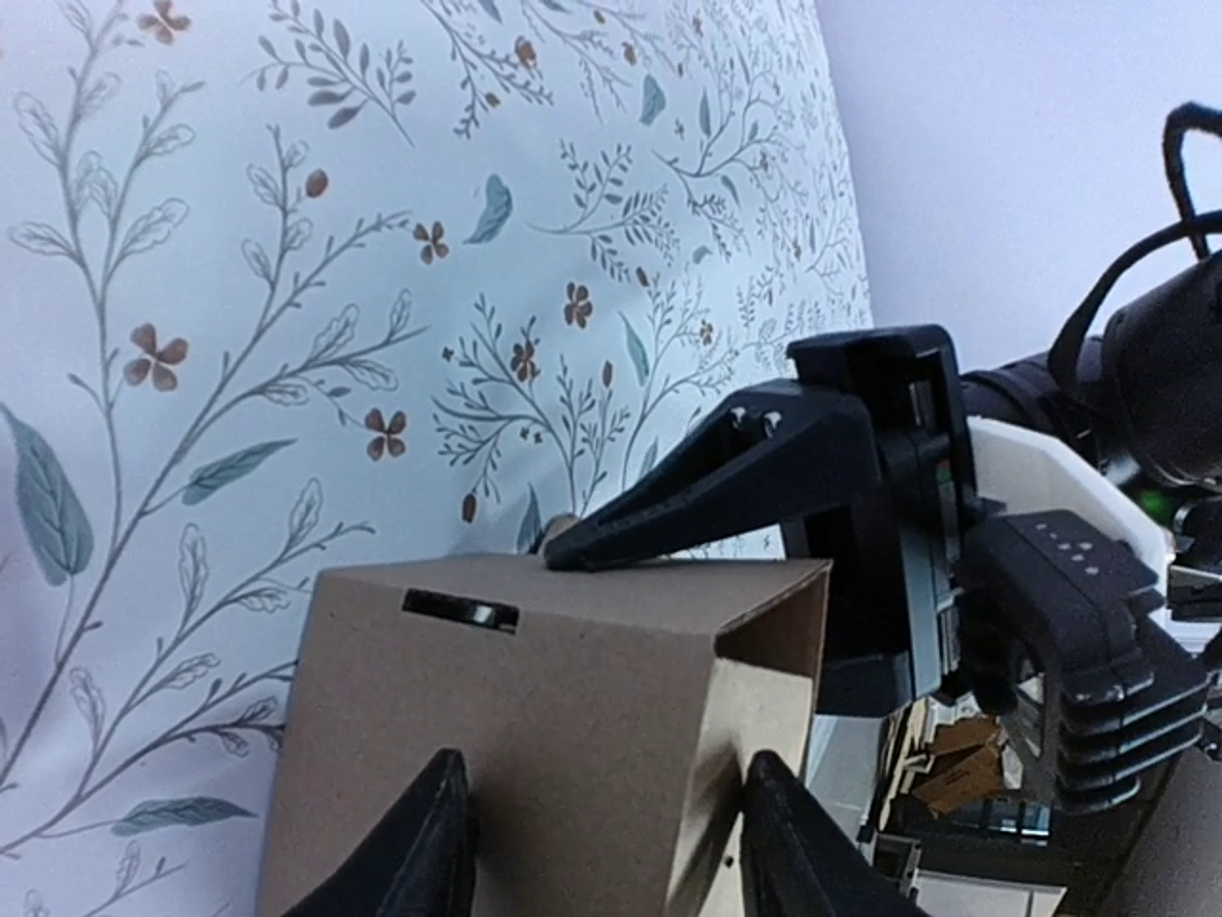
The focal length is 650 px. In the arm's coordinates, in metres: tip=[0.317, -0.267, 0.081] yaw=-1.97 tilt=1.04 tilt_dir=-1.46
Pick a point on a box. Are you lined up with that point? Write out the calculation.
Box: pixel (608, 702)
Spot straight below the gripper: (607, 784)
Offset right in the image ≈ -0.005 m
Offset up in the image ≈ 0.016 m
Image right, in the arm's axes = (cos(yaw), sin(yaw)) = (cos(-1.97), sin(-1.97)) = (-0.389, -0.921)
Image up, in the arm's axes = (-sin(yaw), cos(yaw)) = (0.921, -0.389)
Move = offset right × image right + offset up × image up = -0.005 × (-0.389, -0.921) + 0.016 × (0.921, -0.389) = (0.017, -0.002) m
Target = tip + move = (0.317, -0.267) + (0.017, -0.002) = (0.334, -0.269) m
Length of the move = √(0.017² + (-0.002)²) = 0.017 m
Lined up (within 0.02 m)? 0.017 < 0.02, so yes
